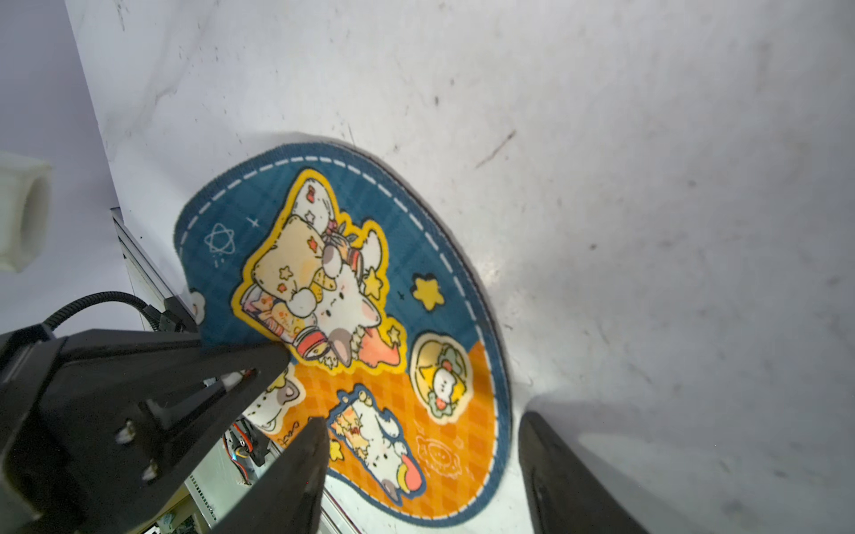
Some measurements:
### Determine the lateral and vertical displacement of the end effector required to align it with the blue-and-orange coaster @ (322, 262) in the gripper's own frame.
Left by 4.3 centimeters; up by 3.1 centimeters

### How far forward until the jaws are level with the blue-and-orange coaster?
Approximately 5.0 centimeters

